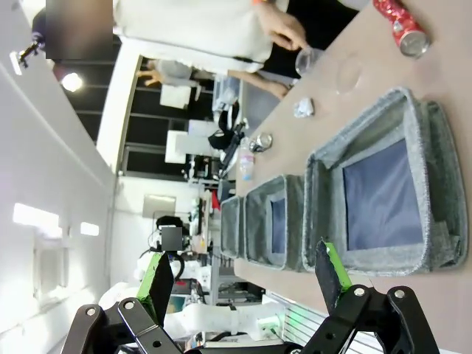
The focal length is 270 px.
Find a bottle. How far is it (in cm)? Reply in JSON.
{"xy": [246, 158], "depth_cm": 104.8}
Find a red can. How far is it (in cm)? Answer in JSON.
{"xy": [411, 40], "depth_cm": 28.5}
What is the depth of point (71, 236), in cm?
326.5
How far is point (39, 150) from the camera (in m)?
2.304
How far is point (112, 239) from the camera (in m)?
5.237
